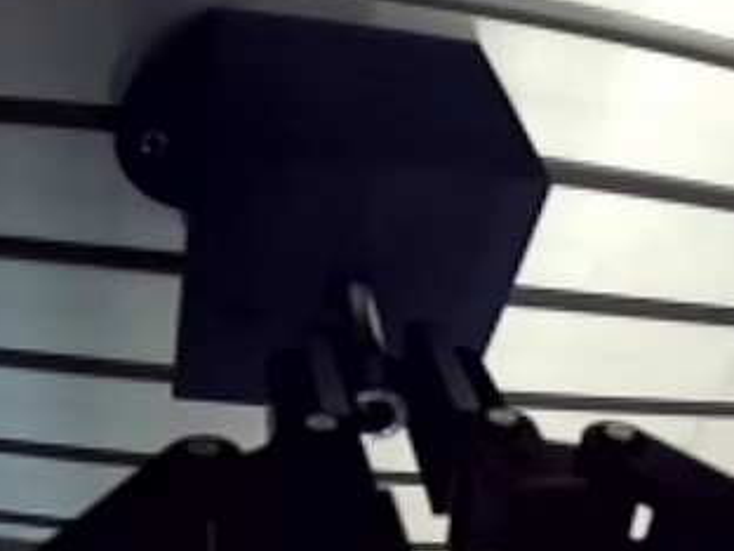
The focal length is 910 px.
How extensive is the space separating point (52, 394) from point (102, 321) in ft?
0.138

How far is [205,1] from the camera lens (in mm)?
225

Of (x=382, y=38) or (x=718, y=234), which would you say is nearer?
(x=382, y=38)

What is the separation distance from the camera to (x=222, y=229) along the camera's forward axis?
0.187 metres

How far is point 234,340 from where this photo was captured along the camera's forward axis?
206 mm

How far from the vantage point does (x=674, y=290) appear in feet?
1.025

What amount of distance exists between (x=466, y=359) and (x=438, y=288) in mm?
36

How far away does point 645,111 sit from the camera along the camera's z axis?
0.863 feet

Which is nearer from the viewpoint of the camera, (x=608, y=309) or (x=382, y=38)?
(x=382, y=38)

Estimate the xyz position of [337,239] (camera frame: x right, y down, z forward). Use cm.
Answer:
(-0.6, -0.8, 19.2)

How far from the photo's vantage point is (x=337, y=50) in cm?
21.7

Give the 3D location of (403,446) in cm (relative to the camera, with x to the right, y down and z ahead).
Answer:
(1.5, 6.6, 34.8)

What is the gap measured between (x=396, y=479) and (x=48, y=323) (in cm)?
15.5

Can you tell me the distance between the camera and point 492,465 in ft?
0.425

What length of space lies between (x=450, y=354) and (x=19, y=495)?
9.91 inches

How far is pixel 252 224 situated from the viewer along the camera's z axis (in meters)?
0.187

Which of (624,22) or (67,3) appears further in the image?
(624,22)
